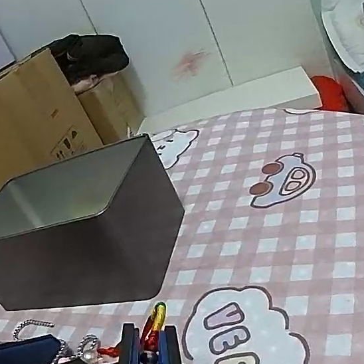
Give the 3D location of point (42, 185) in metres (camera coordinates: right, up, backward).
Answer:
(-0.115, -0.001, -0.329)

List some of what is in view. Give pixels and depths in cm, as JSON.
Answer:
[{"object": "open grey metal tin", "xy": [74, 235], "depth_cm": 22.5}, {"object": "cardboard box", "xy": [14, 122], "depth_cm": 85.6}]

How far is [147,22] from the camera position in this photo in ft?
4.567

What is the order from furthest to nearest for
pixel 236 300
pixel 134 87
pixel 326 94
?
pixel 134 87
pixel 326 94
pixel 236 300

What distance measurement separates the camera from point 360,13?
1.146 metres

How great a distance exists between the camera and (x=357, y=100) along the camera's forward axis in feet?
3.713

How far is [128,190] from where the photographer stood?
23.9cm

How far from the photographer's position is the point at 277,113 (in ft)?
1.284

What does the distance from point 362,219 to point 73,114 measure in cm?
98.5

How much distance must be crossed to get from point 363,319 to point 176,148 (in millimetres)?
263

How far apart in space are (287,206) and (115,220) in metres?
0.117

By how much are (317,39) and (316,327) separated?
137.7 centimetres

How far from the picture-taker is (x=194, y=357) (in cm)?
19.3

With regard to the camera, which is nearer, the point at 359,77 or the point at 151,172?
the point at 151,172

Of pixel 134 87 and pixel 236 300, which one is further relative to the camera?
pixel 134 87

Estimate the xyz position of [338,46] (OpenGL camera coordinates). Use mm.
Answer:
(491, 434, -1177)

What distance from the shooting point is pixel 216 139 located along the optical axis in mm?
385

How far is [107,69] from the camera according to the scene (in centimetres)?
129.1
